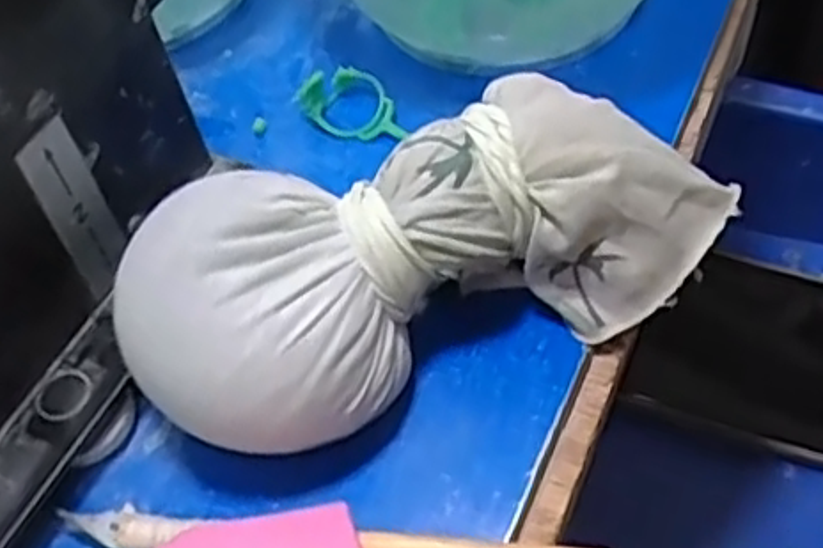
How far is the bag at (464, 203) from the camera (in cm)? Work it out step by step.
Edge pixels: (135, 385), (737, 187)
Actual span ≈ 14.9 cm
Span in the image = √((737 - 135)² + (385 - 187)²) = 634 px
Focal length ≈ 1000 px
Depth = focal length × actual span / span in the image = 1000 × 14.9 / 634 = 23.5 cm
